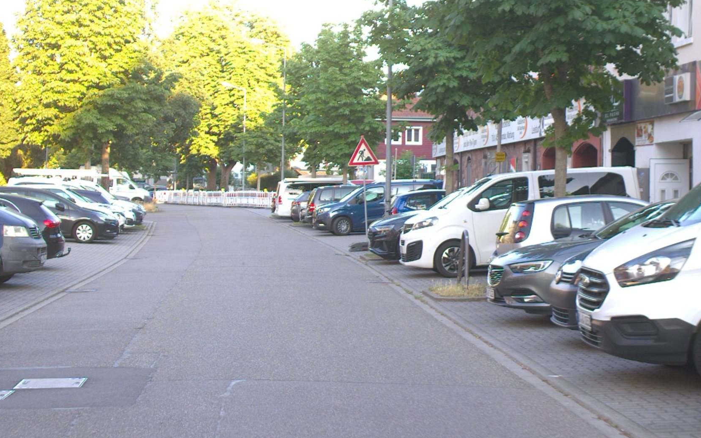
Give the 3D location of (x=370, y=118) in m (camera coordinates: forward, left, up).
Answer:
(58.05, -0.81, 4.02)

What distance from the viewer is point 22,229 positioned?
2236cm

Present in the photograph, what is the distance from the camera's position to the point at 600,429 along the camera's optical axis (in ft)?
33.5

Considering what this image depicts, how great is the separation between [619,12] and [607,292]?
943 cm

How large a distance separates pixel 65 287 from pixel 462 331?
9.29 metres

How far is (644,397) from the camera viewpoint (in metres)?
11.5

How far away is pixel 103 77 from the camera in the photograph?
51.8 m

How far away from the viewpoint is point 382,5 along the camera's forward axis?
35.8 metres

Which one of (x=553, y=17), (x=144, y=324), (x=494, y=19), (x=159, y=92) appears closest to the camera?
(x=144, y=324)

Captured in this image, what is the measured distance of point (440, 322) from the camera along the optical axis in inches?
730

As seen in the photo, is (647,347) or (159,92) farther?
(159,92)

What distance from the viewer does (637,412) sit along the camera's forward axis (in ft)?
35.3

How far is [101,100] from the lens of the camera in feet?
169

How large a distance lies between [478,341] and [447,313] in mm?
3578

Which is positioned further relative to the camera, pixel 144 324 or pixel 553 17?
pixel 553 17

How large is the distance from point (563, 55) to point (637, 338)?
938 centimetres

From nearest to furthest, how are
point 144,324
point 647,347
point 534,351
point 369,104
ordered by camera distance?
point 647,347, point 534,351, point 144,324, point 369,104

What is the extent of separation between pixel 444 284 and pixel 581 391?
13709 millimetres

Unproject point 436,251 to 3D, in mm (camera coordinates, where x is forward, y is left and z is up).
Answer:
(26203, -1566, -591)

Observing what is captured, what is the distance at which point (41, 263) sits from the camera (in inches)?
884

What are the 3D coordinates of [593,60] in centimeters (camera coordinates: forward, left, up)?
(2063, -349, 226)

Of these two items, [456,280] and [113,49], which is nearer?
[456,280]

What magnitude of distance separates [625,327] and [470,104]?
21.3m
